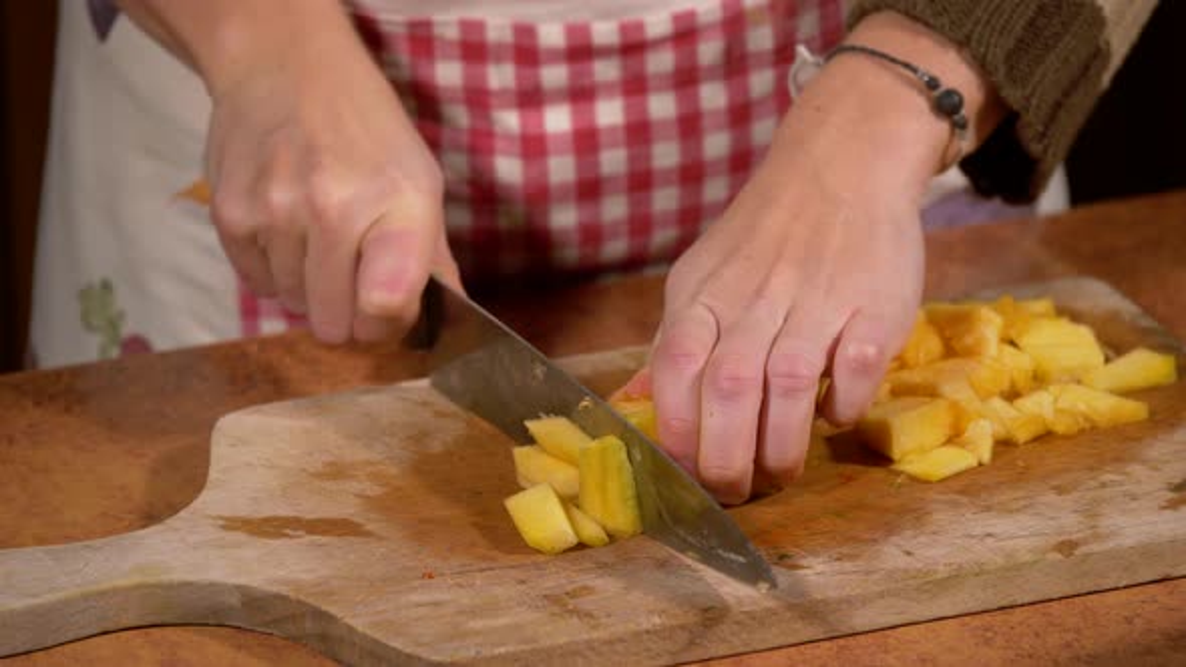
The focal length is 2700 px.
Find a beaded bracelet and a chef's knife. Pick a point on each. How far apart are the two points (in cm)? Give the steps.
Beaded bracelet: at (929, 81), depth ≈ 112.5 cm
Chef's knife: at (551, 390), depth ≈ 107.2 cm
Gap in the image plane ≈ 20.2 cm
Depth gap = 112.5 − 107.2 = 5.3 cm
Total distance = √(gap in the image plane² + depth gap²) = √(20.2² + 5.3²) = 20.9 cm
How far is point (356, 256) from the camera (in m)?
1.094
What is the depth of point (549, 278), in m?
1.298
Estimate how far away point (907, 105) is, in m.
1.123
